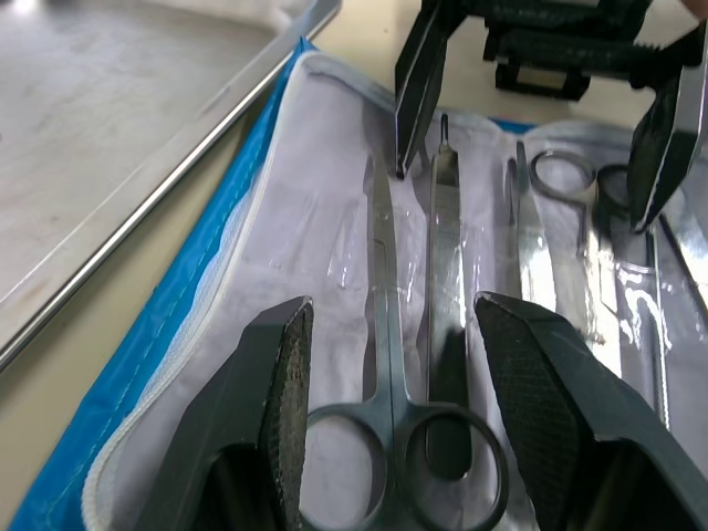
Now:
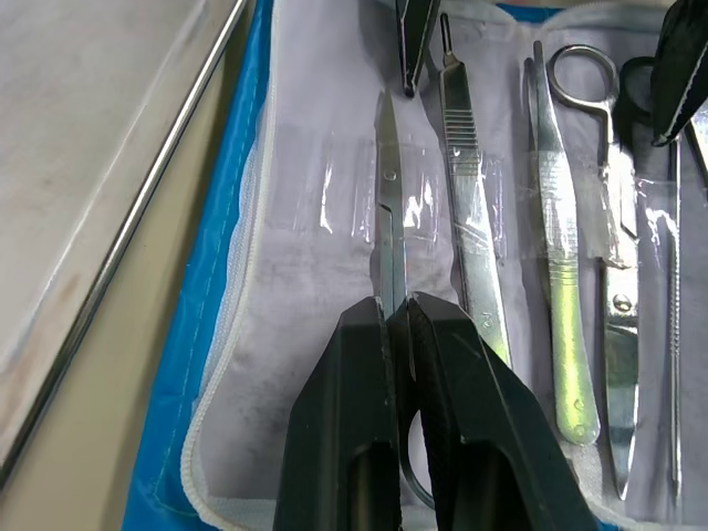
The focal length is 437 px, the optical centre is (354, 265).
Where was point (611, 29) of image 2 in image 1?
[587, 143]
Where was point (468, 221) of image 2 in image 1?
[444, 281]
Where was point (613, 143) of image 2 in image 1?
[592, 229]
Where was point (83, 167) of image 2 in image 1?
[91, 209]
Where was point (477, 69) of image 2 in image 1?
[464, 164]
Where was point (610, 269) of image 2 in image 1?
[589, 344]
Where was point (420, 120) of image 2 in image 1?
[409, 197]
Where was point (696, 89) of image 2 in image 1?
[663, 182]
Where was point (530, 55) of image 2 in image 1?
[513, 156]
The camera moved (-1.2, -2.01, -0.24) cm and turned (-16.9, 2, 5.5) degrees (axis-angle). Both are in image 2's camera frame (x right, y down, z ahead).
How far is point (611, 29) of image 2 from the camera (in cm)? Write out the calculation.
Match in image 1: (587, 143)
Lens distortion: small
Corrected for the turn = (587, 143) rotated by (16.9, -2, -5.5) degrees = (580, -35)
Shift in y = -35 - 29 = -64 px
Pixels from centre = -35 - 265 = -300 px
Depth = (focal length · move down - pixels from centre · move ahead) / shift = (437 · (-2.01) - (-300) · (-0.24)) / (-64) = (-878.37 - 72) / (-64) = -950.37 / (-64) = 14.8 cm
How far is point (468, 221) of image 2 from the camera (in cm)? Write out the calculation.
Match in image 1: (444, 281)
Lens distortion: small
Corrected for the turn = (444, 281) rotated by (16.9, -2, -5.5) degrees = (426, 142)
Shift in y = 142 - 221 = -79 px
Pixels from centre = 142 - 265 = -123 px
Depth = (focal length · move down - pixels from centre · move ahead) / shift = (437 · (-2.01) - (-123) · (-0.24)) / (-79) = (-878.37 - 29.52) / (-79) = -907.89 / (-79) = 11.5 cm
